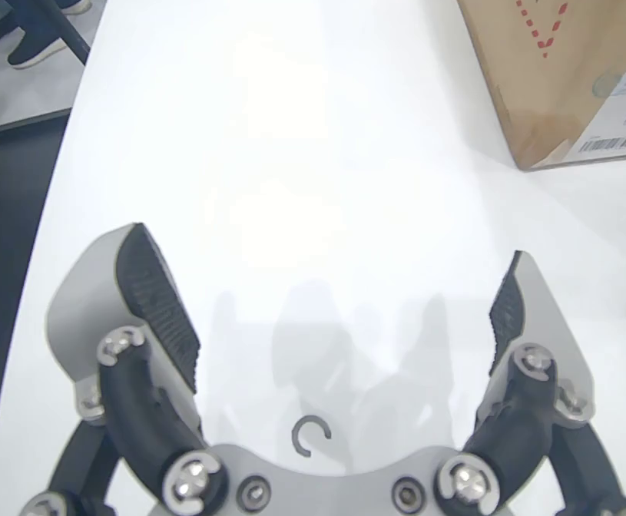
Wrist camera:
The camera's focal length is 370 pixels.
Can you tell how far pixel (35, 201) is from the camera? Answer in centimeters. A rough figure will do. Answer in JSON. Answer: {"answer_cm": 59}
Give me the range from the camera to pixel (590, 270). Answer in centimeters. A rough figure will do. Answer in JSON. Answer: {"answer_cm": 18}
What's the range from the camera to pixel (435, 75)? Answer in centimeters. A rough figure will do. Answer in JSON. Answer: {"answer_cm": 25}
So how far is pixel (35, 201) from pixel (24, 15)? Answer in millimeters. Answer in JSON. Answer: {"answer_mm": 1298}
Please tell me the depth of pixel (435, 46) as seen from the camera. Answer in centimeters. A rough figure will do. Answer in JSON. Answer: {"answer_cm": 26}
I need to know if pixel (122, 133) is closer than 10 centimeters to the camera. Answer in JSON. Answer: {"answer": false}
